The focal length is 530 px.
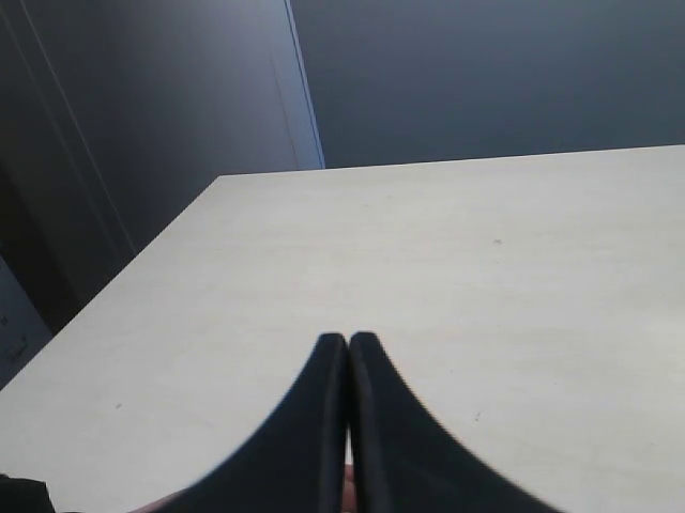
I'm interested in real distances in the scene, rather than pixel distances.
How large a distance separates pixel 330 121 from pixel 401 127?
5.83 inches

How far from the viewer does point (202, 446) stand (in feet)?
1.180

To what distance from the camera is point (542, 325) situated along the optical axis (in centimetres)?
41.2

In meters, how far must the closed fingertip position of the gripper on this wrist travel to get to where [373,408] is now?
0.036

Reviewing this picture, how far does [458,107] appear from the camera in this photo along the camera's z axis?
1011mm

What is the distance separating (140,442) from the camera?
37.2 cm

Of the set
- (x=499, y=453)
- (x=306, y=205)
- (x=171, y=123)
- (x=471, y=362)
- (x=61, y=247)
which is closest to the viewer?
(x=499, y=453)

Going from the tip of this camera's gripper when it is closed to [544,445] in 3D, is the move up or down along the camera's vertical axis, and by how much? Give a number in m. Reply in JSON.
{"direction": "down", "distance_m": 0.096}

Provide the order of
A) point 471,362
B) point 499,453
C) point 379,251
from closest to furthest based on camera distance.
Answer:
point 499,453 → point 471,362 → point 379,251

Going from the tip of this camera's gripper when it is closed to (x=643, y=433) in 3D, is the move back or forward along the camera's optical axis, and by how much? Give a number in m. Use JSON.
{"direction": "forward", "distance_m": 0.196}

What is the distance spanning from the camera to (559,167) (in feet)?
2.153

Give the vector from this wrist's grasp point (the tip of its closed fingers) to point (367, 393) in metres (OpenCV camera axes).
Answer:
(0.003, -0.005, -0.031)

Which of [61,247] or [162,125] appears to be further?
[61,247]

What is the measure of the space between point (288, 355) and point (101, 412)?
5.80 inches

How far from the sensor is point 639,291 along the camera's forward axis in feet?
1.411

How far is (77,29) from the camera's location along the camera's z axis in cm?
120.7

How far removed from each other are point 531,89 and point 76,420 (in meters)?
0.884

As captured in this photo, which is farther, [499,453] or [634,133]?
[634,133]

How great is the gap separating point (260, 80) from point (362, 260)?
27.19 inches

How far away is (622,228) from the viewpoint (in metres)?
0.516

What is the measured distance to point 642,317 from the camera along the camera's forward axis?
15.83 inches

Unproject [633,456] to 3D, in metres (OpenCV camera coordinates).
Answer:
(0.167, 0.128, 0.304)

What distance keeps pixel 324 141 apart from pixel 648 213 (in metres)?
0.698

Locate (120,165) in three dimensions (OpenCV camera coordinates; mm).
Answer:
(-570, -175, 1373)

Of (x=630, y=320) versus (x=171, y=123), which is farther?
(x=171, y=123)

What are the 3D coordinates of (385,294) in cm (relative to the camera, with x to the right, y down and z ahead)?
(4.1, 5.7, 48.1)

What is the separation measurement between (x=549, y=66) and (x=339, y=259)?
2.054 feet
